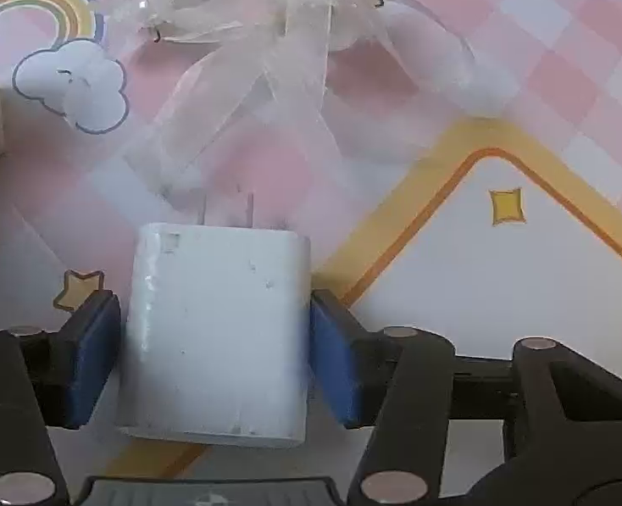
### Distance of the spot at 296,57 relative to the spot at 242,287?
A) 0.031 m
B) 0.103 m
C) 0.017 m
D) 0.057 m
B

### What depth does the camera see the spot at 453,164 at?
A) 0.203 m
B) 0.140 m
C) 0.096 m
A

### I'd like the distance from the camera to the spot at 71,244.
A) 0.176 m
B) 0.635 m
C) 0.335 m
A

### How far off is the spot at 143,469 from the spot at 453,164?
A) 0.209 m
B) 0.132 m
B

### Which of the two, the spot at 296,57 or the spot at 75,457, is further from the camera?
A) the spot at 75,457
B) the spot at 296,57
B

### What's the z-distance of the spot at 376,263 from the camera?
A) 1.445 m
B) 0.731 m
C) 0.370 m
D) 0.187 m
D

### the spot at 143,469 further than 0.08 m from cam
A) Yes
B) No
A

